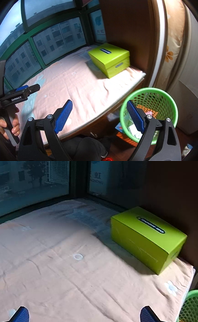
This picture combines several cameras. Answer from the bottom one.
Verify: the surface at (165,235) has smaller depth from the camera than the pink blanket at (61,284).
No.
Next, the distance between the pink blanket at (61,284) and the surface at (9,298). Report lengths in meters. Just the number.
0.132
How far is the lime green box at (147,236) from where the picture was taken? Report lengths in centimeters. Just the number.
35.8
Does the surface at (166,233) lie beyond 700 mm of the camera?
No.
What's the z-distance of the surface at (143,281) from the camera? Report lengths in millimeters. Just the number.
341
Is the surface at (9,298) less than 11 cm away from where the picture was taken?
No.
